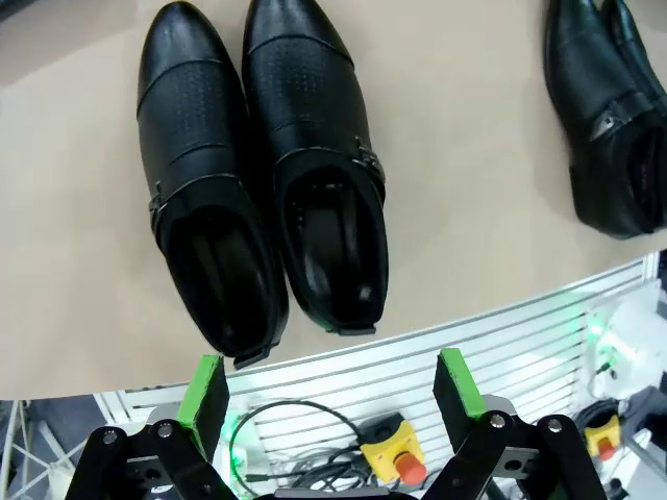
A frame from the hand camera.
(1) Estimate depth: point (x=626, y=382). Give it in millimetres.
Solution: Point (x=626, y=382) sits about 524 mm away.
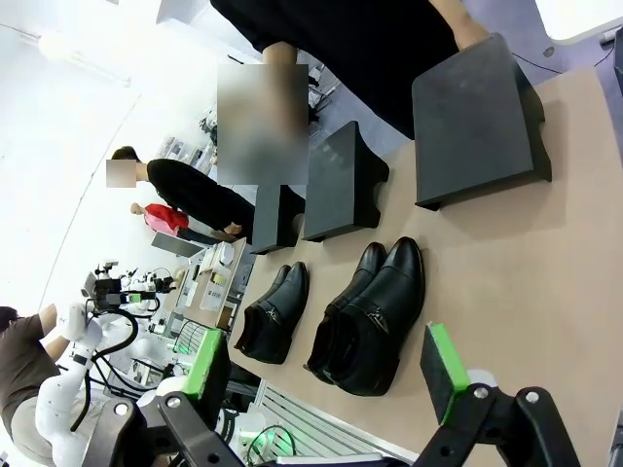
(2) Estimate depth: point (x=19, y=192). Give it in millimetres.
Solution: Point (x=19, y=192) sits about 3766 mm away.
